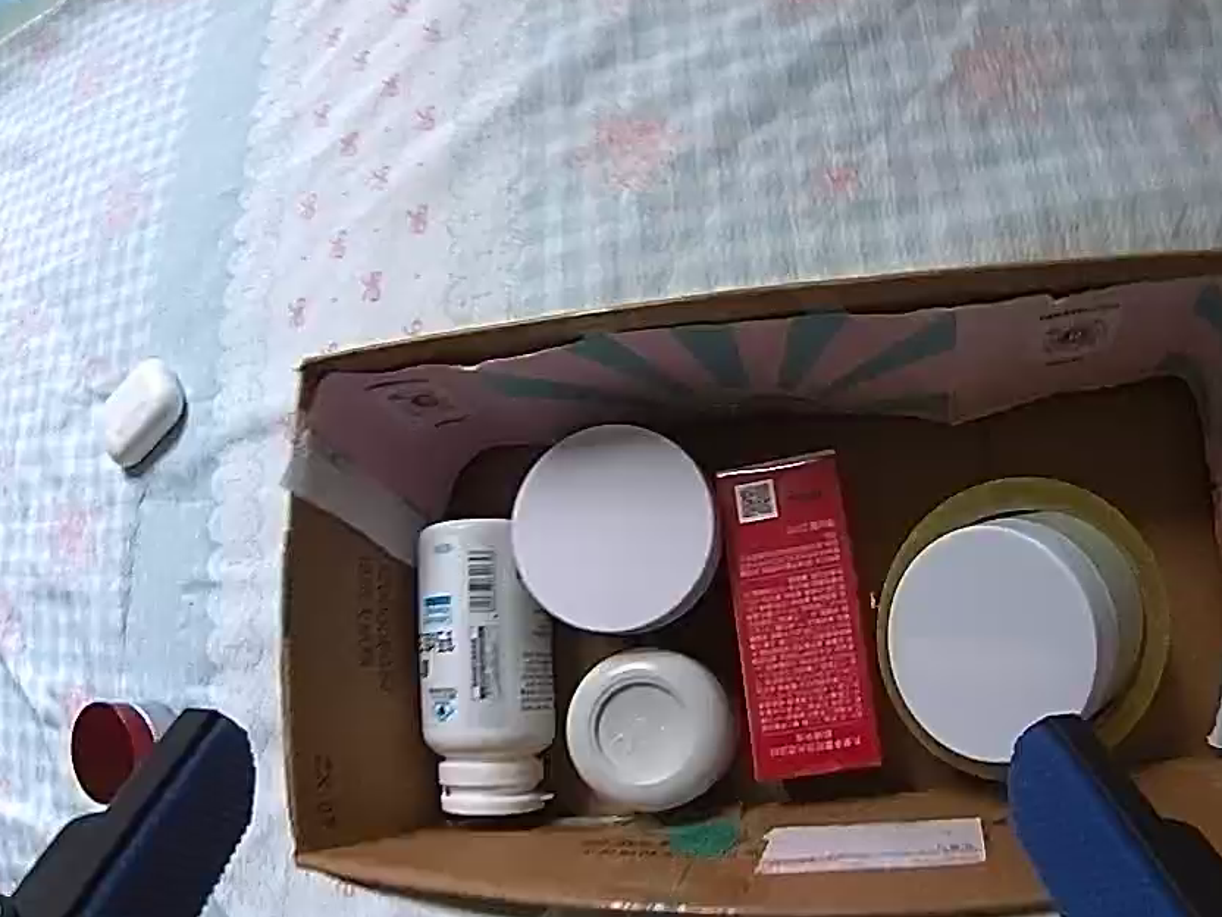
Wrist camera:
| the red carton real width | 1.6 inches |
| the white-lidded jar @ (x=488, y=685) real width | 1.8 inches |
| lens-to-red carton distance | 11.2 inches |
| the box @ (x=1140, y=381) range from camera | 11.3 inches |
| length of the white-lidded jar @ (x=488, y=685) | 4.2 inches |
